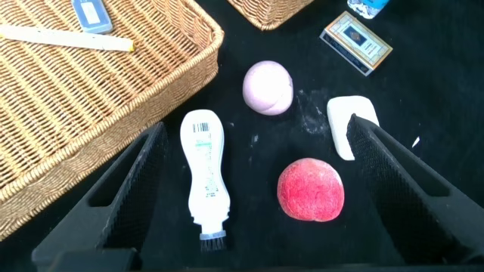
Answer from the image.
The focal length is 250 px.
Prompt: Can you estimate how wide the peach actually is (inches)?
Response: 2.6 inches

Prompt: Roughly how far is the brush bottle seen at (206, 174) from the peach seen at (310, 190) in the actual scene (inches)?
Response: 4.1 inches

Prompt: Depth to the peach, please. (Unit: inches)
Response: 9.2 inches

